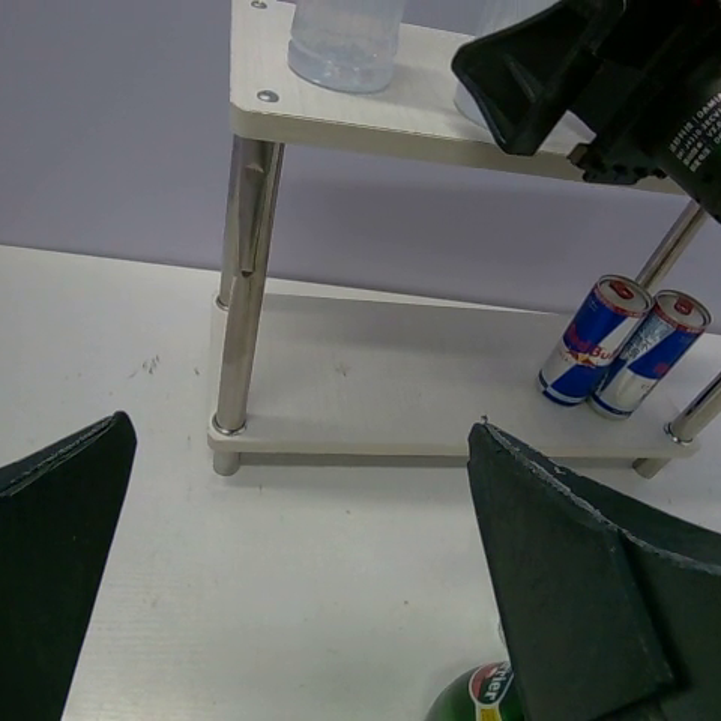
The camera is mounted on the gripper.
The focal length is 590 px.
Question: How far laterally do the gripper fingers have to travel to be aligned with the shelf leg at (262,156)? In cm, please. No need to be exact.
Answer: left by 3

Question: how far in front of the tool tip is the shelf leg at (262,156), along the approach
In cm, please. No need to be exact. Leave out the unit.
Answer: 22

